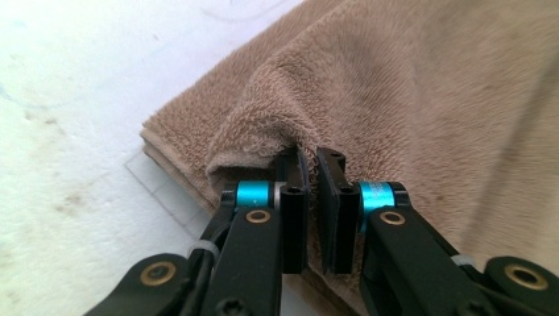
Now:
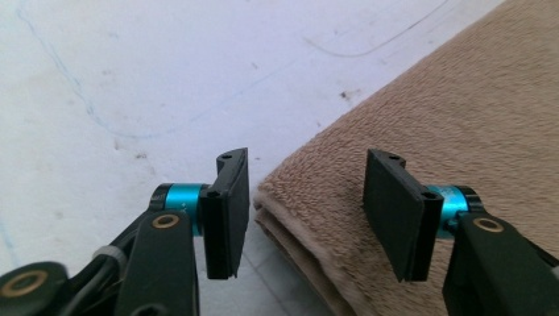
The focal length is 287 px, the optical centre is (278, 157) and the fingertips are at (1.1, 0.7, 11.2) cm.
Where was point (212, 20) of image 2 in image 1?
[116, 2]
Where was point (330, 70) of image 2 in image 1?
[223, 34]
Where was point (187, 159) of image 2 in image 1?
[94, 119]
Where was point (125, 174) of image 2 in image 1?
[36, 137]
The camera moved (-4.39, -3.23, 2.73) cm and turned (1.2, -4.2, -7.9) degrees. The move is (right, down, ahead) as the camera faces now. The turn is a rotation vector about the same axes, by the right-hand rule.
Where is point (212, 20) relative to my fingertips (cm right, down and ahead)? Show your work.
In image 1: (116, 2)
Lens distortion: small
With the camera's turn undone = (116, 2) rotated by (-1.2, 4.2, 7.9) degrees = (165, -4)
Shift in x = 165 - 212 = -47 px
Pixels from centre = 165 - 278 = -113 px
Depth = (focal length * move right - pixels from centre * move ahead) / shift = (287 * (-4.39) - (-113) * 2.73) / (-47) = (-1259.93 - (-308.49)) / (-47) = -951.44 / (-47) = 20.2 cm
Right of the camera = (x - centre x) * depth / focal length = (212 - 278) * 20.2 / 287 = -4.6 cm
Down from the camera = (y - centre y) * depth / focal length = (20 - 157) * 20.2 / 287 = -9.6 cm
Offset = (right, down, depth) - fingertips = (-4.6, -9.6, 20.2) - (1.1, 0.7, 11.2) = (-5.7, -10.3, 9.0) cm
If I closed now, would that point be between the fingertips? no
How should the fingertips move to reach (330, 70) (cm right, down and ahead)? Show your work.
In image 1: (223, 34)
Lens distortion: small
With the camera's turn undone = (223, 34) rotated by (-1.2, 4.2, 7.9) degrees = (261, 37)
Shift in x = 261 - 330 = -69 px
Pixels from centre = 261 - 278 = -17 px
Depth = (focal length * move right - pixels from centre * move ahead) / shift = (287 * (-4.39) - (-17) * 2.73) / (-69) = (-1259.93 - (-46.41)) / (-69) = -1213.52 / (-69) = 17.6 cm
Right of the camera = (x - centre x) * depth / focal length = (330 - 278) * 17.6 / 287 = 3.2 cm
Down from the camera = (y - centre y) * depth / focal length = (70 - 157) * 17.6 / 287 = -5.3 cm
Offset = (right, down, depth) - fingertips = (3.2, -5.3, 17.6) - (1.1, 0.7, 11.2) = (2.1, -6.0, 6.4) cm
If I closed now, would that point be between the fingertips? no
